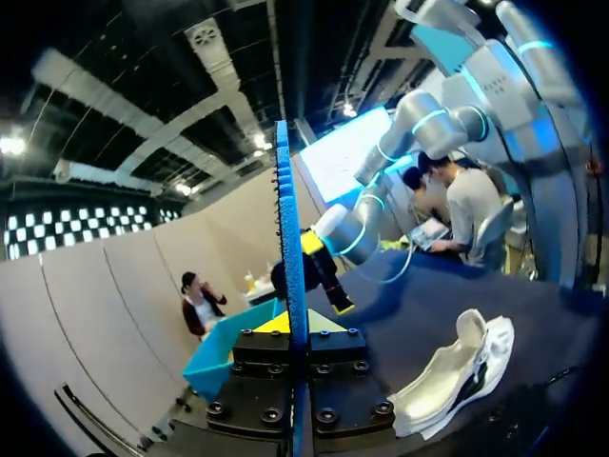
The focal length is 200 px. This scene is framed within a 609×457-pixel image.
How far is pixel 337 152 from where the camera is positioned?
6.379ft

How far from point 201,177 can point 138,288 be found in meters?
5.08

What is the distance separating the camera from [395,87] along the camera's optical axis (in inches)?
159.14

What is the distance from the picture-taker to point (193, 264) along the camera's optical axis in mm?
2322

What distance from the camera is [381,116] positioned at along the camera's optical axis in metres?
1.61

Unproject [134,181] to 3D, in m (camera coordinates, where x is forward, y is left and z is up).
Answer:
(4.061, 4.738, 1.461)

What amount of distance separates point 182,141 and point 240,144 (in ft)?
5.61

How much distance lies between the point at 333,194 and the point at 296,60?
3454mm

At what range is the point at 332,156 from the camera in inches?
78.27

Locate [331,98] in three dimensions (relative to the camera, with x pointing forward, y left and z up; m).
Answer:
(4.716, -0.811, 3.788)

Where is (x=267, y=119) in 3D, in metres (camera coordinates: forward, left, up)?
(4.712, 0.932, 3.033)

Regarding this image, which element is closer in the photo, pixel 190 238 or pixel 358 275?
pixel 358 275

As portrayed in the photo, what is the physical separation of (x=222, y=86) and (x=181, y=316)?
13.696 feet

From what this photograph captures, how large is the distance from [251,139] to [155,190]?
11.365 ft

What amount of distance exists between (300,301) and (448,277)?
663 millimetres

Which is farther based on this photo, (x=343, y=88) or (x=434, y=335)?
(x=343, y=88)

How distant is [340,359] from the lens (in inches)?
2.65

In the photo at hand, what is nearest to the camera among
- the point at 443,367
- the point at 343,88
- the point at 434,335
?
the point at 443,367

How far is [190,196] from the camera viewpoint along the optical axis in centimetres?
624.7

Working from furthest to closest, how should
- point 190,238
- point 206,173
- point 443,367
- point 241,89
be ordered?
point 206,173, point 241,89, point 190,238, point 443,367

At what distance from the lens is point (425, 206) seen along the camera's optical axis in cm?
169.5

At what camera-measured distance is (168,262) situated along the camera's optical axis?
2.06 metres

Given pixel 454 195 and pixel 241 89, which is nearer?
pixel 454 195
